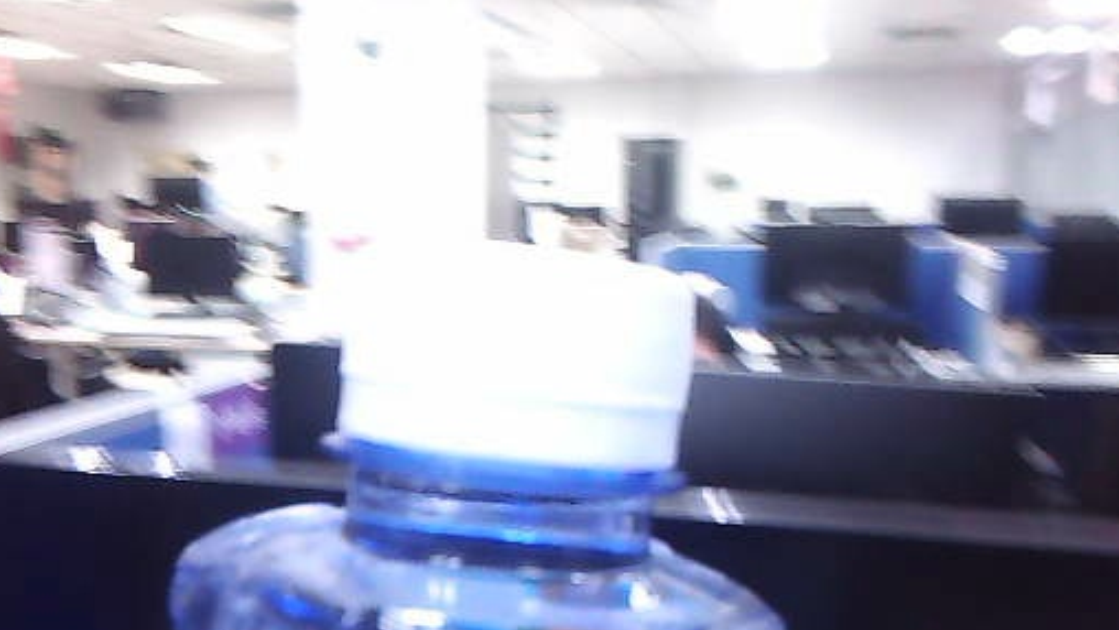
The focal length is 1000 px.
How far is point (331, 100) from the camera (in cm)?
474.7
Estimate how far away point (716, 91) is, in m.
6.65
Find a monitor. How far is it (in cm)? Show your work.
Pixel: (813, 258)
Edge pixels: (767, 264), (906, 264)
Apparent size = 906 - 767 = 139 px
Physical size ≈ 46.7 cm
Depth = focal length · physical size / apparent size = 1000 · 46.7 / 139 = 336.0 cm
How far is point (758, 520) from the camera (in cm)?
49.8
